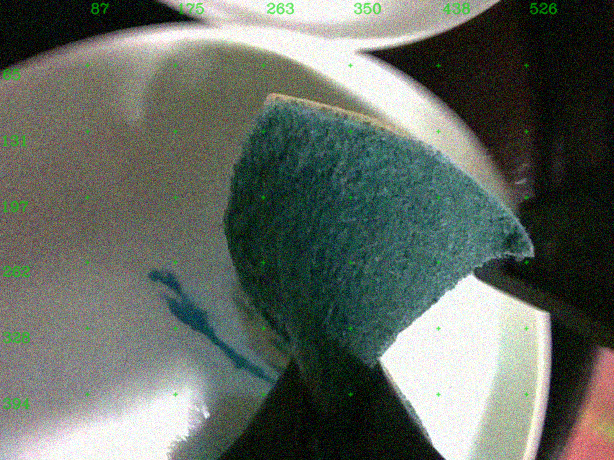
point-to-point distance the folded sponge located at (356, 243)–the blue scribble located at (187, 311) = 0.056m
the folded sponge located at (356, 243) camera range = 0.085m
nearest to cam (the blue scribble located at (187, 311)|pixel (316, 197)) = pixel (316, 197)
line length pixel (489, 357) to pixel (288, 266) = 0.102m
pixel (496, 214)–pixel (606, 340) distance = 0.049m
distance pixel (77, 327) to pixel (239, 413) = 0.050m
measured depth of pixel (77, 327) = 0.106m
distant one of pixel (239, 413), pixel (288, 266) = pixel (239, 413)
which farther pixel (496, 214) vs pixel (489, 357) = pixel (489, 357)
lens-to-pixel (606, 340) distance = 0.102m
